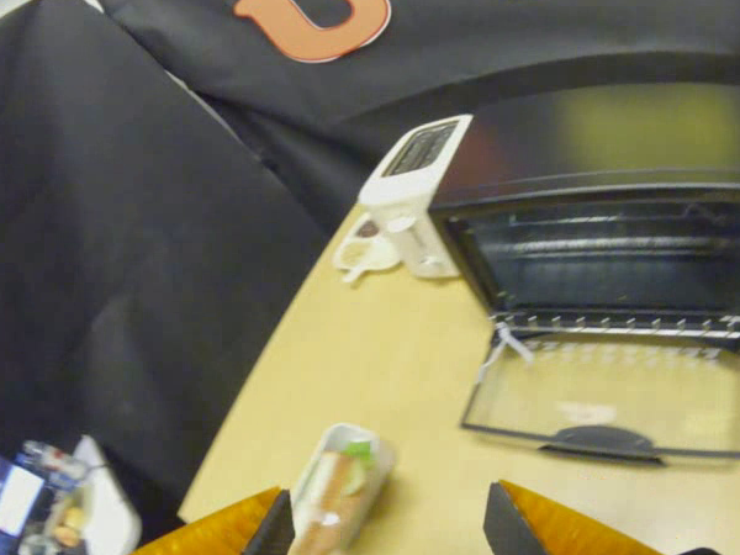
[request] How far from the camera would you say the spot at x=168, y=287 is? No need to be exact.
[reply] About 881 millimetres.
[request] farther from camera: the wrapped sandwich @ x=337, y=492 or the spot at x=337, y=136?
[reply] The spot at x=337, y=136.
[request] Identify whichever of the spot at x=329, y=159 and the spot at x=345, y=392 lies farther from the camera.
[reply] The spot at x=329, y=159.
[request] Tell me if the spot at x=374, y=136 is farther away than the spot at x=382, y=461. Yes or no?
[reply] Yes.
[request] depth of the spot at x=477, y=318
No need to be exact.
[reply] About 466 millimetres.
[request] what's the real distance the spot at x=345, y=392 to the spot at x=329, y=159
No need to be exact.
[reply] About 628 millimetres.
